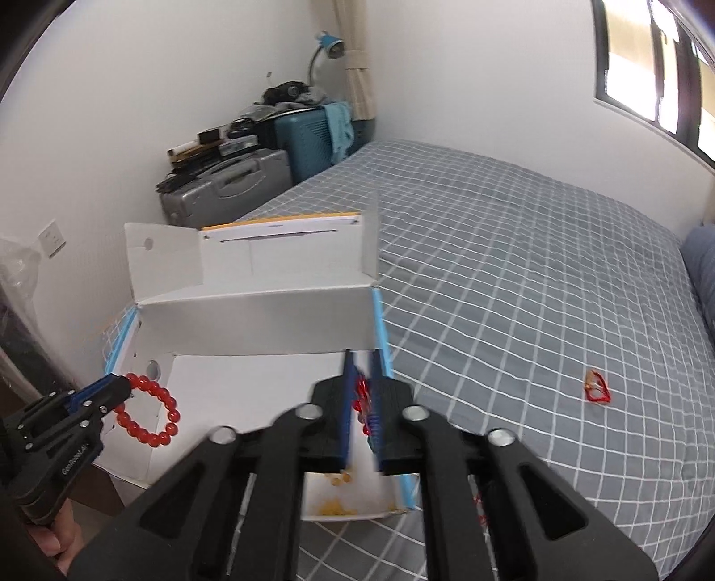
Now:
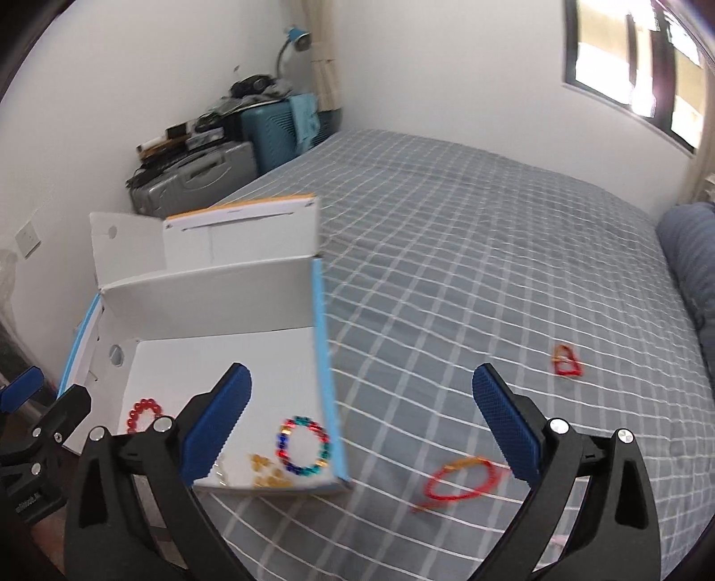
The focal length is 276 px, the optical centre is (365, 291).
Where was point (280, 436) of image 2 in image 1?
hidden
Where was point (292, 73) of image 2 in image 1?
[325, 81]
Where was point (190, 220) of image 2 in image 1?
[229, 232]
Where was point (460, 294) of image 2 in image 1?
[501, 319]
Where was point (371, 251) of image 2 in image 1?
[414, 272]
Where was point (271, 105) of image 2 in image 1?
[305, 113]
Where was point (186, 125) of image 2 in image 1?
[218, 131]
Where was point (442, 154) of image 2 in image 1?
[477, 169]
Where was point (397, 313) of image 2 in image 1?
[443, 338]
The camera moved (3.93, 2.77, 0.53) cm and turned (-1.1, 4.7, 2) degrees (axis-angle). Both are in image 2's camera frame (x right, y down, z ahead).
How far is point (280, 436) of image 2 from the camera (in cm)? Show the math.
Same point in image 1: hidden, so can't triangulate
Estimated depth ≈ 26.8 cm
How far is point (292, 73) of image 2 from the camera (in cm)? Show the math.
Same point in image 1: (325, 81)
Lens distortion: too large to triangulate
Estimated depth ≈ 100.8 cm
